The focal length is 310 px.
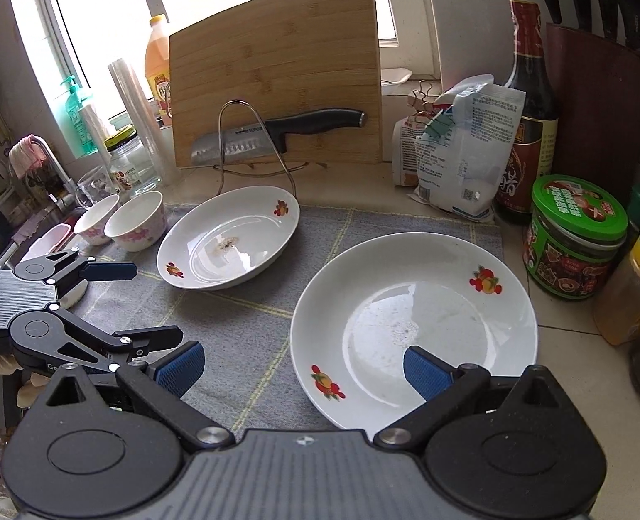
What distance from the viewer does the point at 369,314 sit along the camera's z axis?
25.6 cm

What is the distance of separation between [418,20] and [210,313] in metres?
0.498

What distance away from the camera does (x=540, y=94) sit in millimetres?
201

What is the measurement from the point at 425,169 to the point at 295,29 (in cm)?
24.1

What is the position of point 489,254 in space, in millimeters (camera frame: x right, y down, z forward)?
(137, -5, 223)

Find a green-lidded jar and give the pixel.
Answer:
(572,239)

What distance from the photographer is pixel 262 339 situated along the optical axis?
0.861 feet

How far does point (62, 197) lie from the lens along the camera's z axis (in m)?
0.659

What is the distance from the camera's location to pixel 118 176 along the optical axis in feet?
1.774

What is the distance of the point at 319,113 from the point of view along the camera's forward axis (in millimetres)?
325

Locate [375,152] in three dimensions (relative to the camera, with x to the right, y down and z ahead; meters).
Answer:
(0.065, -0.124, 0.338)

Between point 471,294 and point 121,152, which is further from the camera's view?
point 121,152

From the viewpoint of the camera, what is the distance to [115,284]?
0.371m

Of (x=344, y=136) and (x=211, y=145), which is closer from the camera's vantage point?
(x=344, y=136)

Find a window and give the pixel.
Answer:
[86,31]

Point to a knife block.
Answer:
[597, 106]

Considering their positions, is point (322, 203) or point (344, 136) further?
point (322, 203)

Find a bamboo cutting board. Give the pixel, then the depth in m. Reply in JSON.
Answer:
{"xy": [273, 72], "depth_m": 0.348}

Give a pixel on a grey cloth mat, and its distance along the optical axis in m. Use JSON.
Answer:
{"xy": [240, 322], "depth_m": 0.280}

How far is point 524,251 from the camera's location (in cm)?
25.6

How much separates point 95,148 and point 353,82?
867mm

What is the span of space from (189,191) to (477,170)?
472 millimetres

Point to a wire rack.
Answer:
(252, 147)
